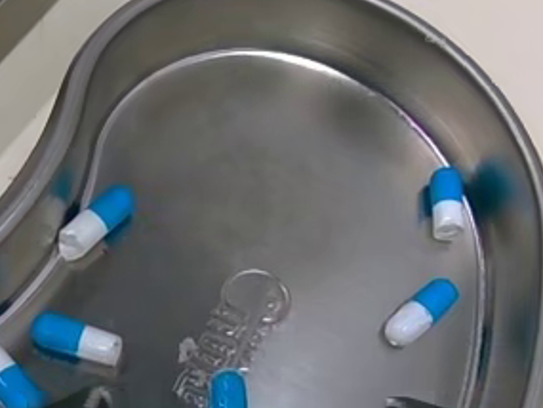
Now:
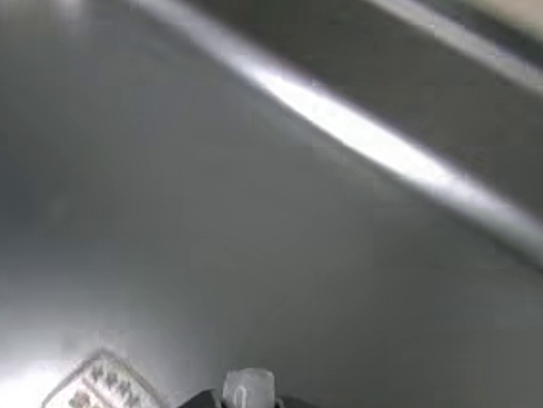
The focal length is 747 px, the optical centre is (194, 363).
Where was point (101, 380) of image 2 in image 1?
out of view
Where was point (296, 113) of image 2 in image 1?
out of view
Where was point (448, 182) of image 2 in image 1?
out of view
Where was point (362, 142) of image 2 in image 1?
out of view
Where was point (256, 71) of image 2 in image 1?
out of view
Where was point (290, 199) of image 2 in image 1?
out of view
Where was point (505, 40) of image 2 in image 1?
out of view
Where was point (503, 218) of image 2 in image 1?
out of view
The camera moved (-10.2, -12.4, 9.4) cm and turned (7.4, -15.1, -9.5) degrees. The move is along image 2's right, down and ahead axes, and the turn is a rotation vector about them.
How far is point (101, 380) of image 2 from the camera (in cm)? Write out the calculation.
In image 1: out of view, so can't triangulate
Depth by eye ≈ 14.7 cm
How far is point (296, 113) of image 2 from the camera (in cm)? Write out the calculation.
In image 1: out of view, so can't triangulate
Depth by eye ≈ 17.7 cm
